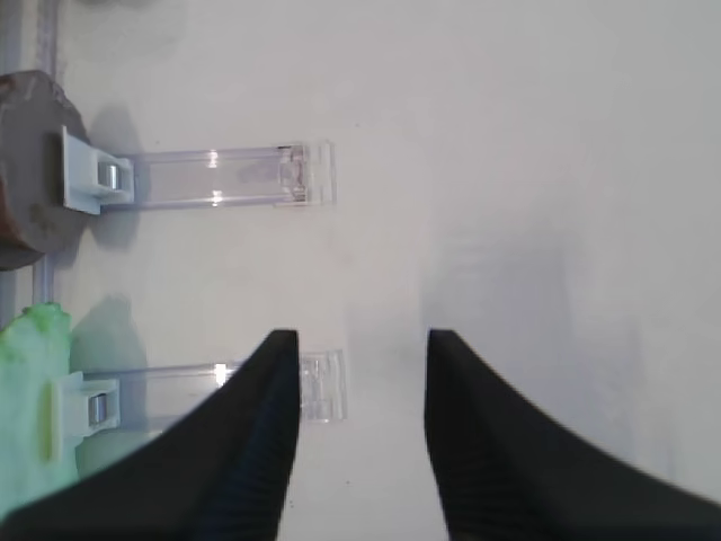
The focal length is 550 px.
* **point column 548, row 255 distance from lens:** 32.8 cm
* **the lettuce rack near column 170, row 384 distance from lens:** 31.9 cm
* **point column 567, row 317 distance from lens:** 32.5 cm
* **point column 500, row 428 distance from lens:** 7.8 cm
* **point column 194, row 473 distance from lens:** 6.6 cm
